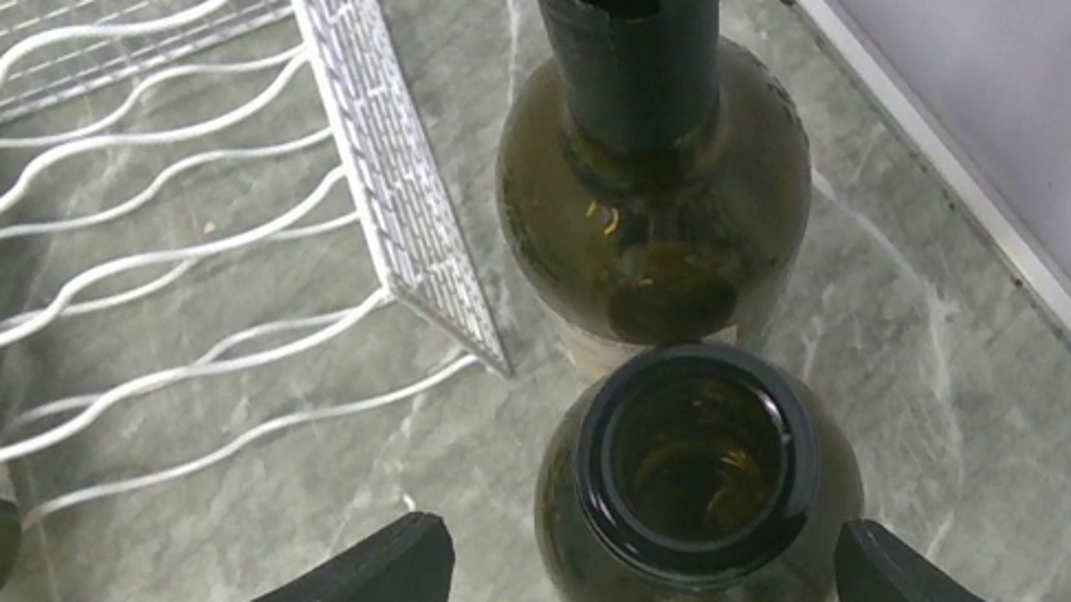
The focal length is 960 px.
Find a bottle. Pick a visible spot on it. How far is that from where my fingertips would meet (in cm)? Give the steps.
Where the fingertips would meet: pixel (635, 535), depth ≈ 14.9 cm
Bottle: pixel (652, 143), depth ≈ 16.7 cm
Ahead = object depth - fingertip depth = 16.7 - 14.9 = 1.8 cm
Right of the fingertips ≈ 0.2 cm
Down from the fingertips ≈ -6.6 cm
Distance = √(ahead² + right² + down²) = √(1.8² + 0.2² + (-6.6)²) = 6.8 cm
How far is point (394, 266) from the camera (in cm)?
26.4
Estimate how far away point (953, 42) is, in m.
0.410
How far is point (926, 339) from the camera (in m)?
0.403
